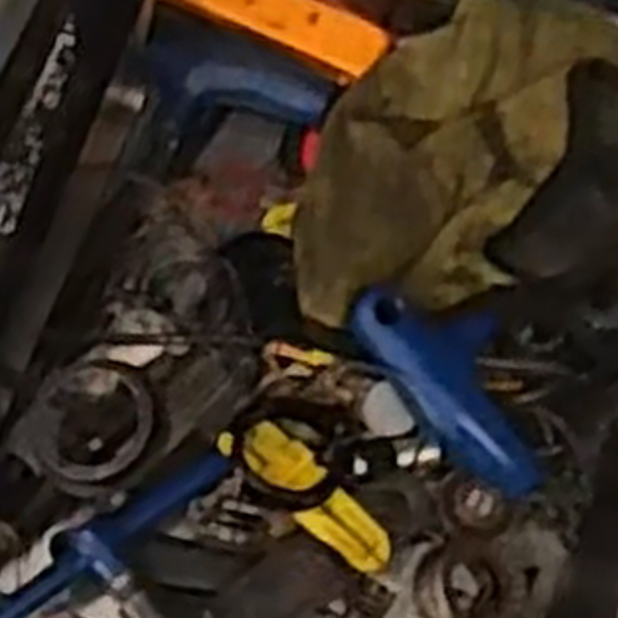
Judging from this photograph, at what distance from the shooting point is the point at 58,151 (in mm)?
534

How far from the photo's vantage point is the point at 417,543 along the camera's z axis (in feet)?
1.73

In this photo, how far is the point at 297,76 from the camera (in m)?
0.59

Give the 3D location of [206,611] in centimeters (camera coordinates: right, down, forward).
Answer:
(-3.4, 10.1, 50.2)

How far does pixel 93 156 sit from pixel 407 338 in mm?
141

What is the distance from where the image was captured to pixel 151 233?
0.57 metres

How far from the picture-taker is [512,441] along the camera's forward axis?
532mm

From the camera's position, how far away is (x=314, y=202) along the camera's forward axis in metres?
0.55

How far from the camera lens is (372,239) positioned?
0.54 m

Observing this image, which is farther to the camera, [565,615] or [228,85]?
[228,85]

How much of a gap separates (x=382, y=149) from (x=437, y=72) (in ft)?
0.12

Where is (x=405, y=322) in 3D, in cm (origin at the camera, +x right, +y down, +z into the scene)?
(3.3, 0.5, 53.5)

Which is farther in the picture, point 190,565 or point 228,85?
point 228,85

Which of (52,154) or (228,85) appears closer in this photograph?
(52,154)

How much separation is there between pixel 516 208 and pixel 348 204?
60 mm

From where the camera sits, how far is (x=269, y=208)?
1.925 feet

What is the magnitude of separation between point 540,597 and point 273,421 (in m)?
0.11

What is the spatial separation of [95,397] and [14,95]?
0.373ft

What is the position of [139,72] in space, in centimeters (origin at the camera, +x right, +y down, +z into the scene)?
(-6.6, -9.2, 59.1)

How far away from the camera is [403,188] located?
0.55 metres

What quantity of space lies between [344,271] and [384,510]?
8.5cm
